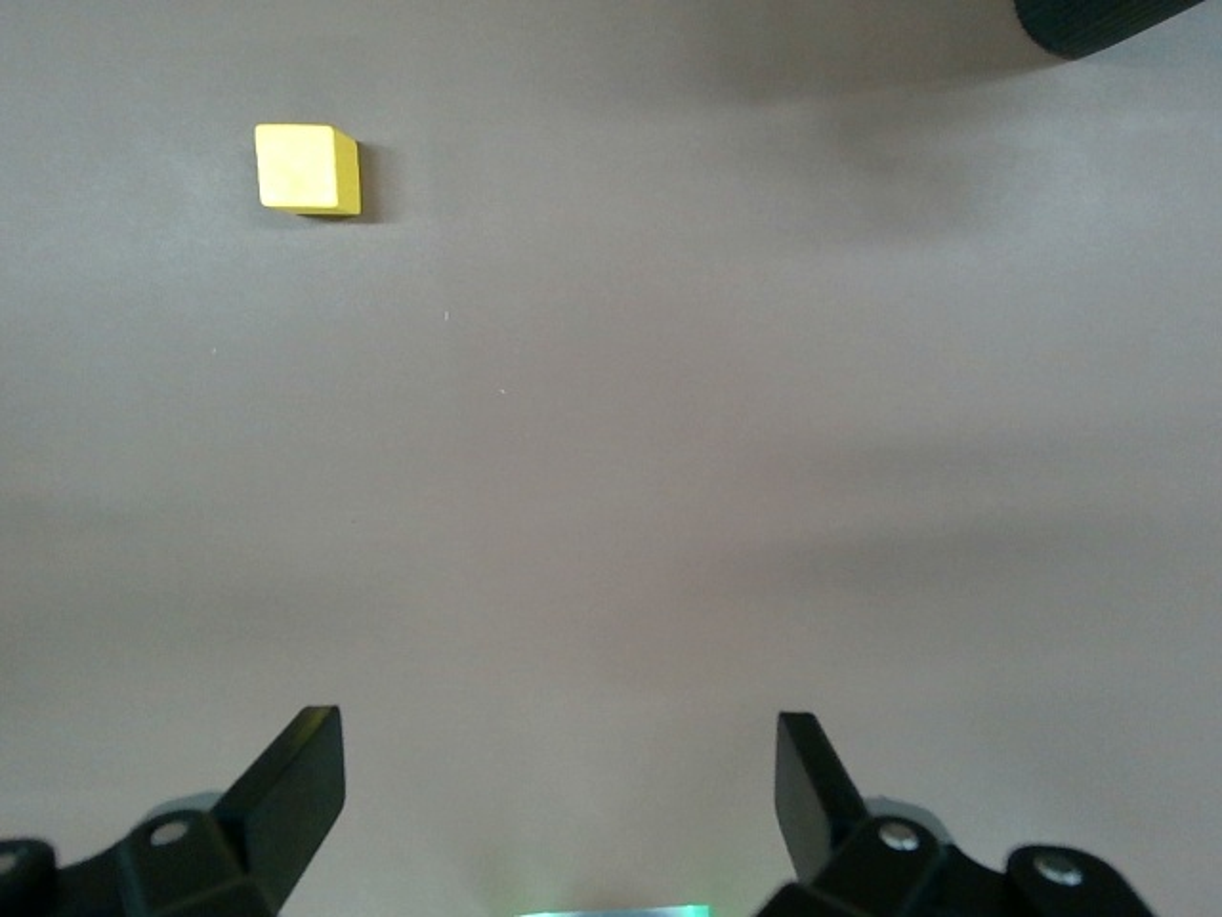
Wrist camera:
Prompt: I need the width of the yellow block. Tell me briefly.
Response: Looks like 2.4 in.

